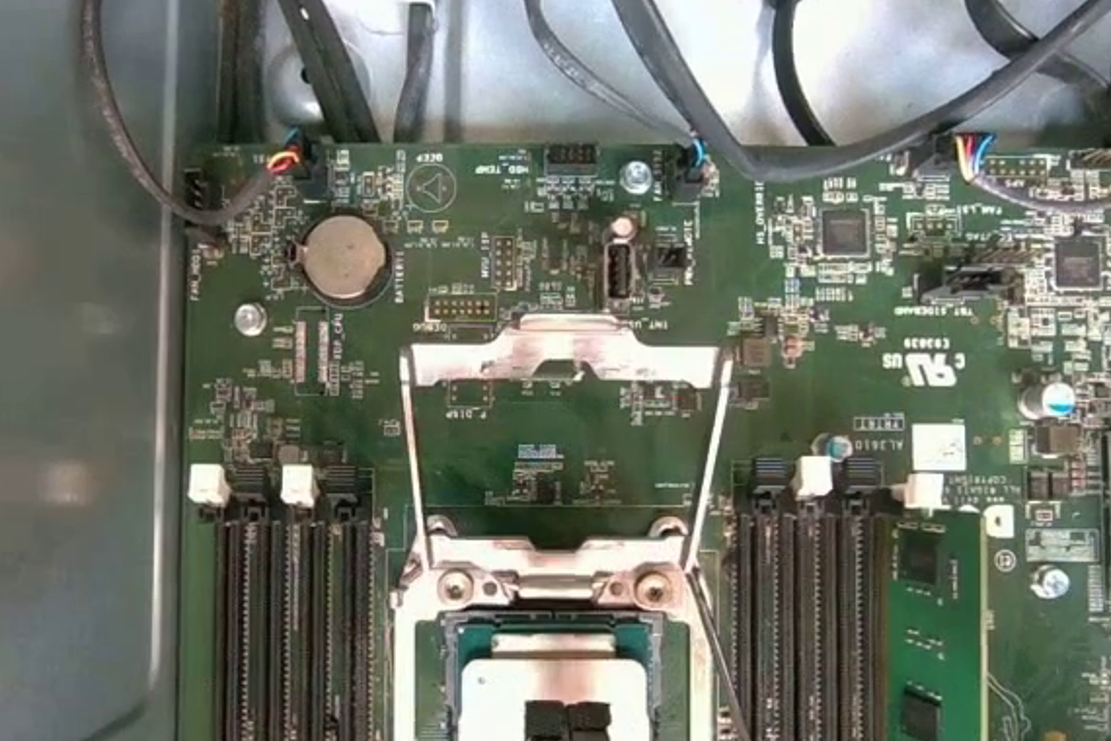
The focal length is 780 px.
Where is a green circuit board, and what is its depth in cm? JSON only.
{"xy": [889, 309], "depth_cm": 18.9}
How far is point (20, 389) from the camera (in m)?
0.13
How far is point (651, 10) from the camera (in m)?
0.14
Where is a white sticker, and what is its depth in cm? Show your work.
Position in the image: (938, 441)
Opposite edges: (913, 447), (965, 447)
Size in the image = 965 − 913 = 52 px
Physical size ≈ 1.3 cm
Distance = focal length × physical size / size in the image = 780 × 1.3 / 52 = 19.5 cm
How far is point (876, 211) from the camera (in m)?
0.19
